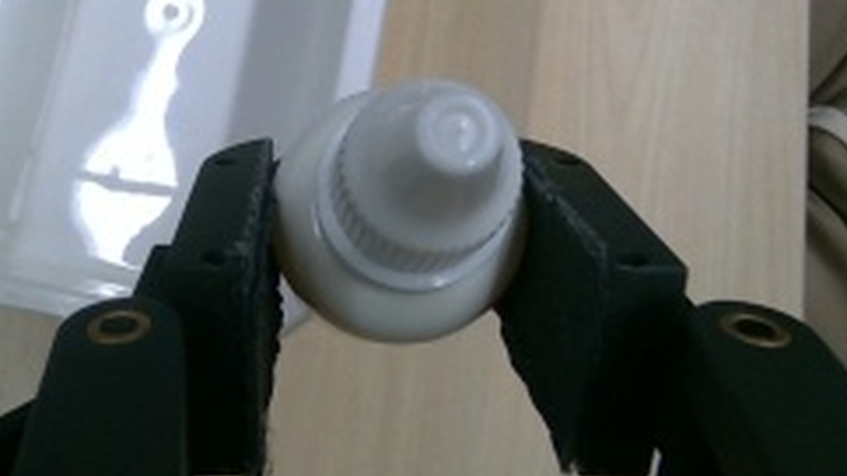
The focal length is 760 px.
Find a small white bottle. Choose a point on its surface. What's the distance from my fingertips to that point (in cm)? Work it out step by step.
Where the fingertips would meet: at (386, 201), depth ≈ 11.4 cm
Small white bottle: at (400, 173), depth ≈ 7.7 cm
Forward = object depth - fingertip depth = 7.7 - 11.4 = -3.7 cm
Right of the fingertips ≈ -0.2 cm
Down from the fingertips ≈ -0.5 cm
Distance = √(forward² + right² + down²) = √((-3.7)² + (-0.2)² + (-0.5)²) = 3.7 cm
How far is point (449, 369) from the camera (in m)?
0.28
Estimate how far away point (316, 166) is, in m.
0.09
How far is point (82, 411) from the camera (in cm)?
5.9
